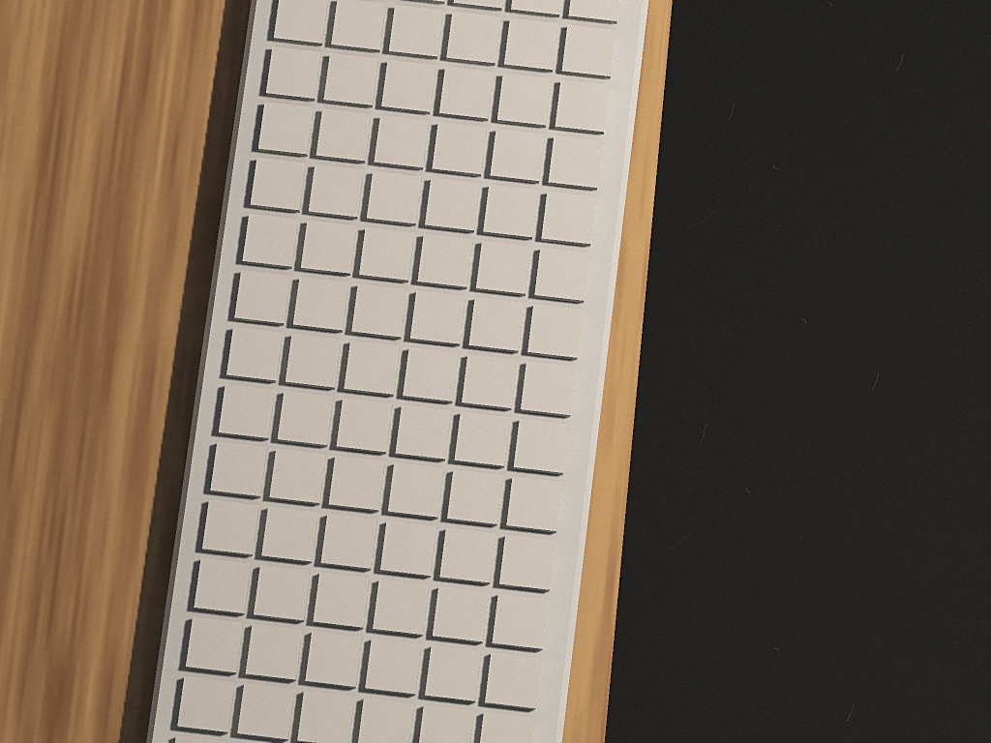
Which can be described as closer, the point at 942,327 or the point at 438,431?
the point at 438,431

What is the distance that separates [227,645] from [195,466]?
5.9 cm

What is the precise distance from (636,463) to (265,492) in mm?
870

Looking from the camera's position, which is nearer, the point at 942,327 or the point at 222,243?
the point at 222,243

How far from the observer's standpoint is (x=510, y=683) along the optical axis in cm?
119.0

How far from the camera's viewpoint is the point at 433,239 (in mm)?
1222

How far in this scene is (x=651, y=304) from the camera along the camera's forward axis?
2.084 m

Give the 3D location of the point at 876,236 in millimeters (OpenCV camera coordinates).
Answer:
(211, -75, 2092)

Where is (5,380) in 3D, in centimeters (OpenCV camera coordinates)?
(-15.9, 0.3, 122.9)

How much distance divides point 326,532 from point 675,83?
948 mm

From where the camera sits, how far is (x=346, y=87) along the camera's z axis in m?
1.234

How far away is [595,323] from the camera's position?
3.999 feet

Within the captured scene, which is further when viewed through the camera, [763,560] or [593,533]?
[763,560]

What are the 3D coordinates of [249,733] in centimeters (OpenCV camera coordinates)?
(-7.7, 11.4, 118.7)

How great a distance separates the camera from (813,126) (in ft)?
6.911

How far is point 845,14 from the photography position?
2121mm

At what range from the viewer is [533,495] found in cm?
120.3

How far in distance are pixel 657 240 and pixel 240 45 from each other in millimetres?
856

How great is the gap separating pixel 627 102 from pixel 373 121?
3.28 inches

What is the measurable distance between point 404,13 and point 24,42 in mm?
128

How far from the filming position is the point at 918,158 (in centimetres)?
210.2
